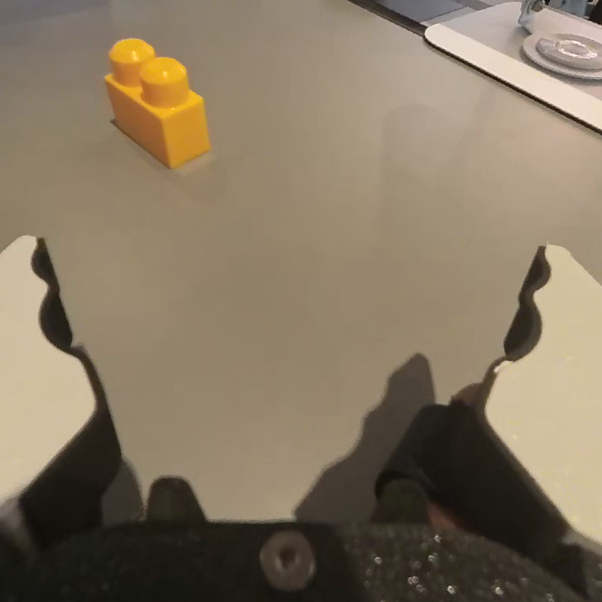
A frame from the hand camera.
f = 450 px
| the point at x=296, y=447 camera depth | 7.2 in |
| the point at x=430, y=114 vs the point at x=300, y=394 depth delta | 5.1 in |
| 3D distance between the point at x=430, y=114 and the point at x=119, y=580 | 13.5 in |
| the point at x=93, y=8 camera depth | 15.9 in |
